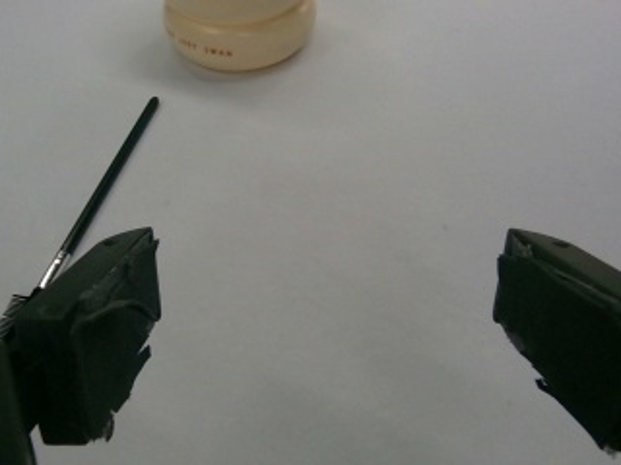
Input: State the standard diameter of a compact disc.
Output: A standard compact disc is 12 centimetres in diameter.
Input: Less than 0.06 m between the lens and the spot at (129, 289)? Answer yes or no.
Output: No
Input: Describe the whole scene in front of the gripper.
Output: A plain white or pale grey surface fills most of the view, with two dark, worn gripper jaws at the left and right edges. A slim black brush lies on the left, and the lower part of a round cream-coloured object with small reddish lettering shows at the top.
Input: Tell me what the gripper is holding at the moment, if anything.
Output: Nothing between the jaws
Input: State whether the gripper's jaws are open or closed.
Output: The jaws are wide open.
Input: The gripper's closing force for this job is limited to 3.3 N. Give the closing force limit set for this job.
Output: The closing force is limited to 3.3 N.
